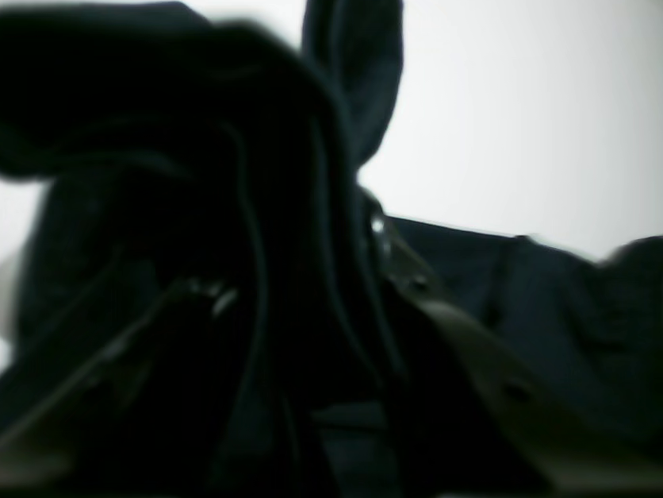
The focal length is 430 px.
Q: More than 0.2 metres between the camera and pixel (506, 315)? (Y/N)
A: Y
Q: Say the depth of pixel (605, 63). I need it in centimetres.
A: 44.7 centimetres
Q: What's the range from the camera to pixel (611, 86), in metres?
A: 0.438 metres
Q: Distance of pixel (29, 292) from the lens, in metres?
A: 0.171 metres
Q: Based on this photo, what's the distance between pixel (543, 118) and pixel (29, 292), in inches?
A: 15.2 inches
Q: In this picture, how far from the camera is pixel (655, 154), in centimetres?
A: 43.3 centimetres
